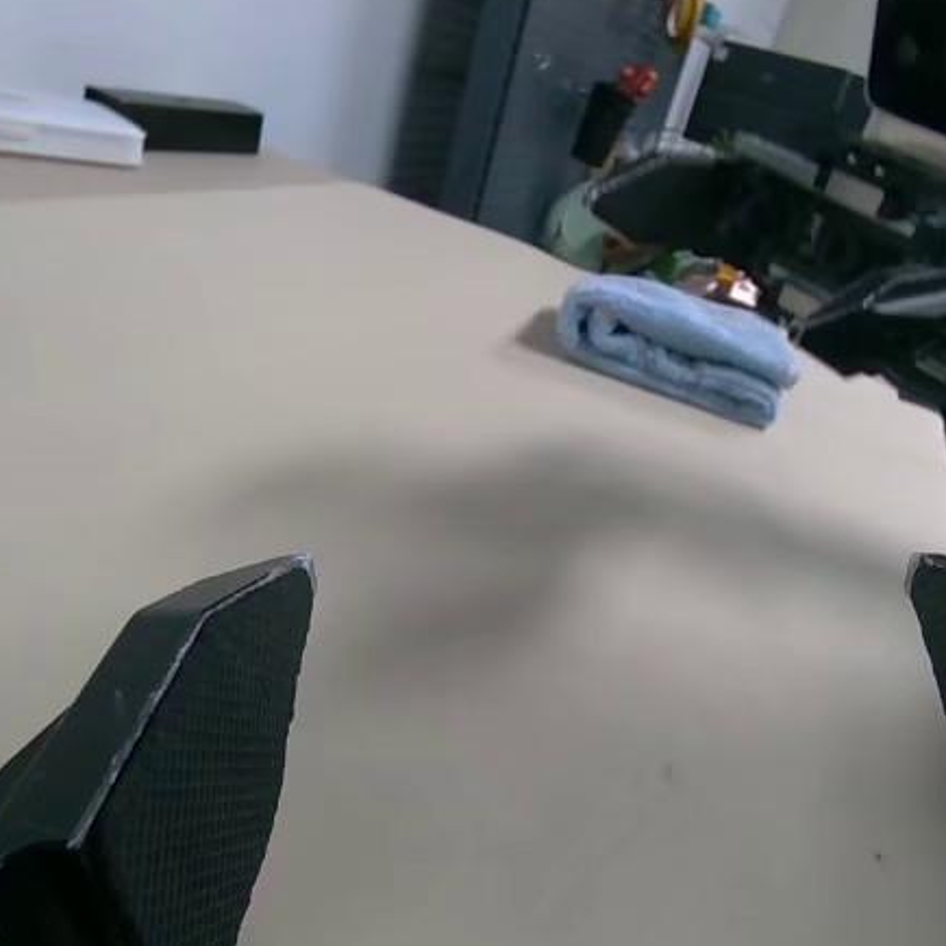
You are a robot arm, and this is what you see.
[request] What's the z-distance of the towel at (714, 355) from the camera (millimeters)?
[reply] 530mm
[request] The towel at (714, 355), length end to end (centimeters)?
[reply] 14.9cm
